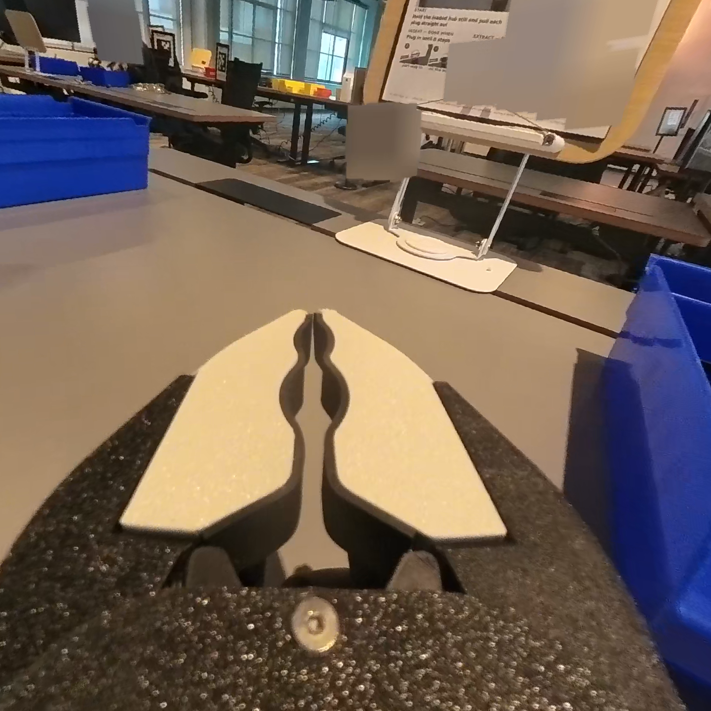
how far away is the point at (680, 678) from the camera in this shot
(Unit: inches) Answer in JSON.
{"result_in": 7.6}
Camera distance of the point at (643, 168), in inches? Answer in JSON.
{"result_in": 143.6}
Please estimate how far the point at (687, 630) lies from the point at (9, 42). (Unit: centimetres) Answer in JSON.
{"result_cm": 703.5}
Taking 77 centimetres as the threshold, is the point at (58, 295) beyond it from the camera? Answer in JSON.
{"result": false}
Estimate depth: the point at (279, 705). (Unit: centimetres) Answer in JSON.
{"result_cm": 4.3}
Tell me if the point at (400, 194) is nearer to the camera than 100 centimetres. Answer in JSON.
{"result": true}
